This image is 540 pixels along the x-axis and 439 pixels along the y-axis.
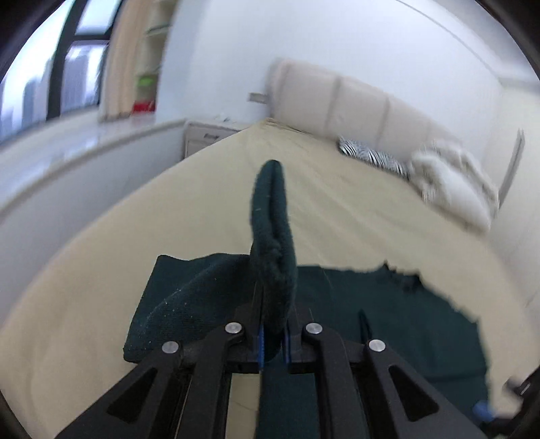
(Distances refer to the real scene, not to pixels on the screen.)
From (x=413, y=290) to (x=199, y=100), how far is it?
2.203m

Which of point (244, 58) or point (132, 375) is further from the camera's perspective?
point (244, 58)

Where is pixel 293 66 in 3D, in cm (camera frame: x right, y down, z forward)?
(20.4, -143.3, 135.9)

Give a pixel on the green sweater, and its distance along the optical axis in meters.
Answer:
[398, 324], 0.255 meters

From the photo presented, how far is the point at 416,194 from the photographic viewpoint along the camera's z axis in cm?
106.8

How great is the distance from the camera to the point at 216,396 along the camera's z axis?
4.2 cm

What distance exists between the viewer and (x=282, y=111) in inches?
61.77

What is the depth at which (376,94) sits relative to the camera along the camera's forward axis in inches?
49.39

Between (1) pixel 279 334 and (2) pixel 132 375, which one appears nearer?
(2) pixel 132 375

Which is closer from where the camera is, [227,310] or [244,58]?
[227,310]

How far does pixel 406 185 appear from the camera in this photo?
1164mm

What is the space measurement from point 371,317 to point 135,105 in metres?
2.728

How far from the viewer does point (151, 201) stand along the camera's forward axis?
34.5 centimetres

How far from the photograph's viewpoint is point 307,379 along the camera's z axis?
17.1 cm

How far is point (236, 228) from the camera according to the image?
35.2 centimetres

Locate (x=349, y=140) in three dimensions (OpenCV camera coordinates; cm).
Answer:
(64.6, -75.0, 147.7)

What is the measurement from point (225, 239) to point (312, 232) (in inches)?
6.99

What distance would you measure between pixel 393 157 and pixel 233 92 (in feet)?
5.173
